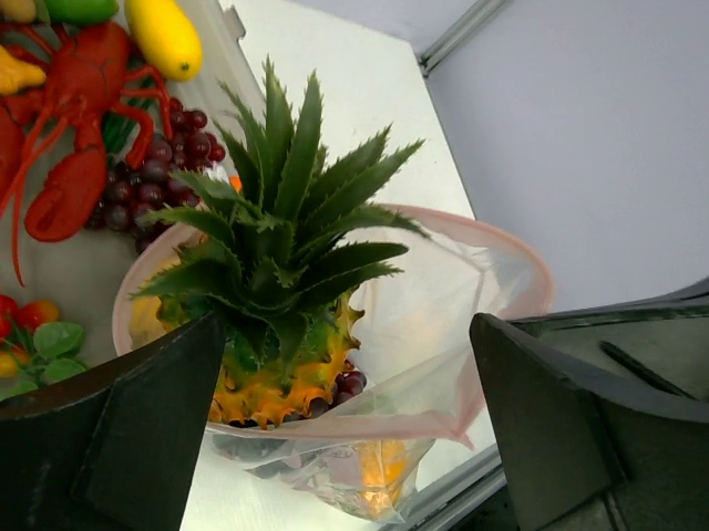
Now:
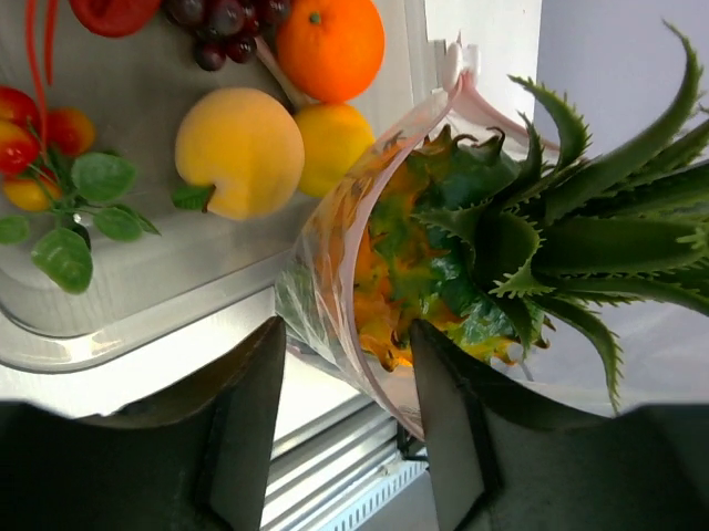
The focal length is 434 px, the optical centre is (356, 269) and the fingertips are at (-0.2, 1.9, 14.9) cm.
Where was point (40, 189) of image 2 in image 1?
[11, 358]
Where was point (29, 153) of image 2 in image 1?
[0, 330]
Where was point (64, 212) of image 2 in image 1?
[27, 371]
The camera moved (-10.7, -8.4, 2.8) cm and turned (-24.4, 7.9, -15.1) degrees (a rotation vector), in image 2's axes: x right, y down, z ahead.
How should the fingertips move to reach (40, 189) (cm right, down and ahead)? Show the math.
Match in image 1: (11, 358)
Lens distortion: small
Corrected for the turn = (11, 358) rotated by (24.4, -7.9, 15.1) degrees = (-110, 49)
Disparity in x = -110 − 40 = -150 px
Pixels from centre = -110 − 356 = -466 px
Depth = (focal length × move right − pixels from centre × move ahead) / disparity = (434 × (-10.7) − (-466) × 2.8) / (-150) = (-4643.8 − (-1304.8)) / (-150) = -3339 / (-150) = 22.3 cm
Right of the camera ≈ -16.5 cm
Down from the camera ≈ -4.2 cm
Offset = (right, down, depth) − fingertips = (-16.5, -4.2, 22.3) − (-0.2, 1.9, 14.9) = (-16.3, -6.1, 7.4) cm
Between the fingers? no
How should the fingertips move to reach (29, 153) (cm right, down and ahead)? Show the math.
Match in image 1: (0, 330)
Lens distortion: small
Corrected for the turn = (0, 330) rotated by (24.4, -7.9, 15.1) degrees = (-131, 7)
Disparity in x = -131 − 29 = -160 px
Pixels from centre = -131 − 356 = -487 px
Depth = (focal length × move right − pixels from centre × move ahead) / disparity = (434 × (-10.7) − (-487) × 2.8) / (-160) = (-4643.8 − (-1363.6)) / (-160) = -3280.2 / (-160) = 20.5 cm
Right of the camera ≈ -15.7 cm
Down from the camera ≈ -5.6 cm
Offset = (right, down, depth) − fingertips = (-15.7, -5.6, 20.5) − (-0.2, 1.9, 14.9) = (-15.5, -7.5, 5.6) cm
Between the fingers? no
